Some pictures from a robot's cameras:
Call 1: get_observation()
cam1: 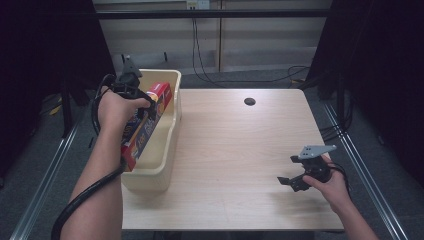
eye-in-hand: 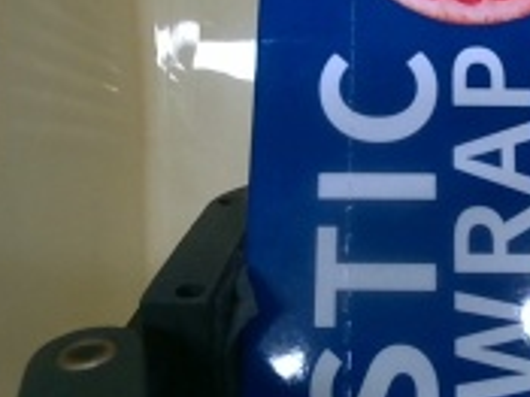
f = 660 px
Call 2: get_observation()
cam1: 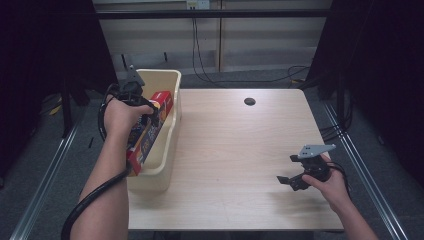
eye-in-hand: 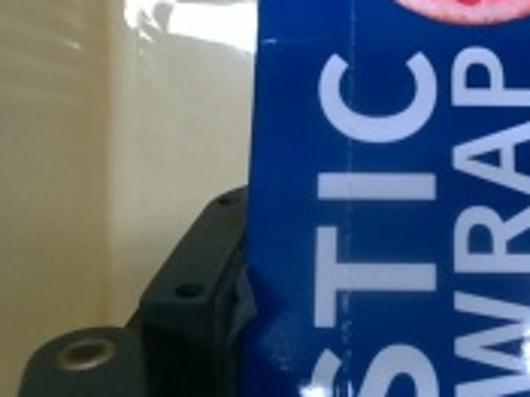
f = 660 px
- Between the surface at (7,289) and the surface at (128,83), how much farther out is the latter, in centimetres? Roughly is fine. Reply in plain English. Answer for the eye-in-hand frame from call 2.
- The difference in camera distance, the surface at (128,83) minus the surface at (7,289), is 8 cm.
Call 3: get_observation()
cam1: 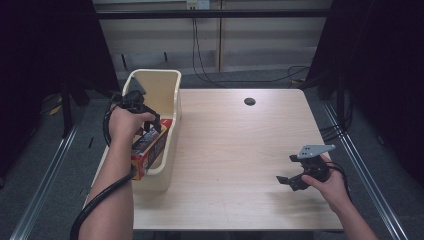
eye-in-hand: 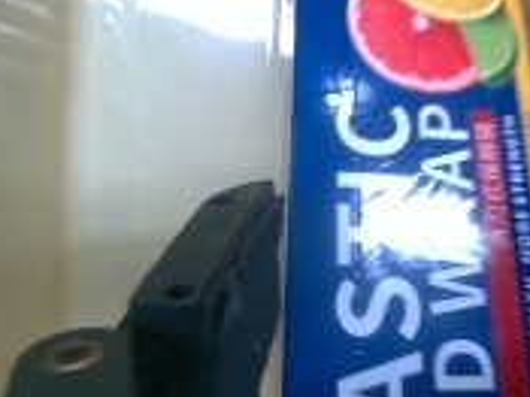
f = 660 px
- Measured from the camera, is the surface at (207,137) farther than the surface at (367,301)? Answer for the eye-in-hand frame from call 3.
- Yes.
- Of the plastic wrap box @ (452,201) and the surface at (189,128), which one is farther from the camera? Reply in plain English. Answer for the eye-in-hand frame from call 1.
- Between the plastic wrap box @ (452,201) and the surface at (189,128), the one that lies farther from the camera is the surface at (189,128).
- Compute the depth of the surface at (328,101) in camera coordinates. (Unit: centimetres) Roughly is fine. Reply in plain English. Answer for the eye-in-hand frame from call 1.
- The camera sees the surface at (328,101) at a depth of 9 cm.
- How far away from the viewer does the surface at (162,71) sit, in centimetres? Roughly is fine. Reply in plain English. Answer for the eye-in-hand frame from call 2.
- The photo places the surface at (162,71) at a depth of 27 cm.
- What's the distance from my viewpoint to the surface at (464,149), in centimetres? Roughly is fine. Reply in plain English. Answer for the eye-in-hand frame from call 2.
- The distance from the camera to the surface at (464,149) comes out to 8 cm.
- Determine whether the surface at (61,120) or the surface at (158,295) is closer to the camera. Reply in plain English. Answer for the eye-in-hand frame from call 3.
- Out of the surface at (61,120) and the surface at (158,295), closest to the camera is the surface at (158,295).
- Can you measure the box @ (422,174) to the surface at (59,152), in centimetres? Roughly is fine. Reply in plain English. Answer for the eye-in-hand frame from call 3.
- The box @ (422,174) and the surface at (59,152) are 17 cm apart.
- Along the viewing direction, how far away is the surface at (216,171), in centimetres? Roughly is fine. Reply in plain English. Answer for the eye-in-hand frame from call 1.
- Relative to the camera, the surface at (216,171) sits at a depth of 31 cm.
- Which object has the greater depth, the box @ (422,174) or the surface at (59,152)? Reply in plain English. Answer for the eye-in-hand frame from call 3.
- Comparing the box @ (422,174) with the surface at (59,152), the object at greater depth is the surface at (59,152).
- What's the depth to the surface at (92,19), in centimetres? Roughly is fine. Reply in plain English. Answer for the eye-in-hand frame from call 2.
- The distance from the camera to the surface at (92,19) comes out to 26 cm.
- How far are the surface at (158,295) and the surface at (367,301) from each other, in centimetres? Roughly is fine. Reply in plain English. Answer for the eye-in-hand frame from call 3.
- The straight-line distance between the surface at (158,295) and the surface at (367,301) is 3 cm.
